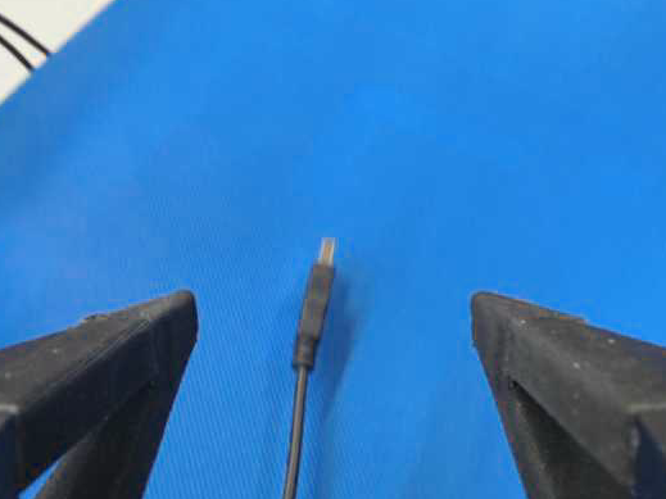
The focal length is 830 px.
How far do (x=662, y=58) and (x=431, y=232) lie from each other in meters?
0.16

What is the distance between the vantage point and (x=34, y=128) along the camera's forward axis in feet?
1.00

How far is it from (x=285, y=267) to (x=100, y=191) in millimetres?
70

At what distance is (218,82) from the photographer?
33.2 centimetres

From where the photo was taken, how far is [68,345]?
10.8 cm

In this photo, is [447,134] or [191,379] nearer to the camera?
[191,379]

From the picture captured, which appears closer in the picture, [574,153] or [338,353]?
[338,353]

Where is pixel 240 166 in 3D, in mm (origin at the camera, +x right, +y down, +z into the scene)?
(-34, -30, 306)

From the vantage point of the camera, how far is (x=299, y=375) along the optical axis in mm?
246

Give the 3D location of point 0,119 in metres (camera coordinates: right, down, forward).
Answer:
(-0.120, -0.047, 0.305)

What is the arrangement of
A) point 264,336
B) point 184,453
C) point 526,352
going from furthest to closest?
1. point 264,336
2. point 184,453
3. point 526,352

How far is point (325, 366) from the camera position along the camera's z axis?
0.848 feet

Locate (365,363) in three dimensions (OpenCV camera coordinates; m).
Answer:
(0.010, 0.036, 0.261)

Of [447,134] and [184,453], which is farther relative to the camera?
[447,134]

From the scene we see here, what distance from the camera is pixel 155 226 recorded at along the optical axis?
0.934ft

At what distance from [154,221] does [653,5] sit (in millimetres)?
267

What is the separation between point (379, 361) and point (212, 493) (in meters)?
0.07

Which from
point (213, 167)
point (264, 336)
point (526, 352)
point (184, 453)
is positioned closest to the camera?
point (526, 352)

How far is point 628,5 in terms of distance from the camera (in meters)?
0.40

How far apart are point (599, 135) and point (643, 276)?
72 mm

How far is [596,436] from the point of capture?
0.09 meters

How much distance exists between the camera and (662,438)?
78 millimetres

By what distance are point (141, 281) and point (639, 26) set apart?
0.27m
